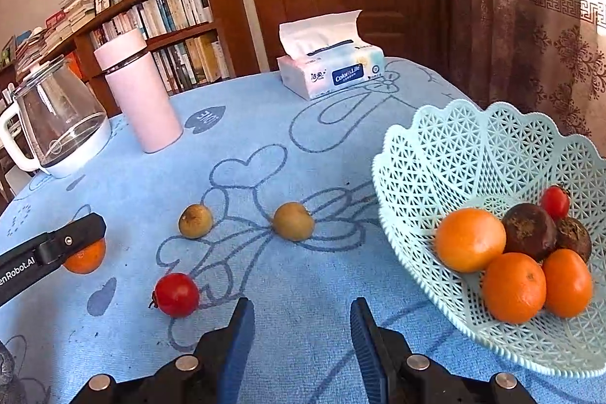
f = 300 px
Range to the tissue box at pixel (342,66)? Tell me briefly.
Roughly 0.345 m.
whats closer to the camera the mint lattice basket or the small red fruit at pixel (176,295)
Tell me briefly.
The small red fruit, I think.
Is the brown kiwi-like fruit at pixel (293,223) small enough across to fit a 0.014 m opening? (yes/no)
no
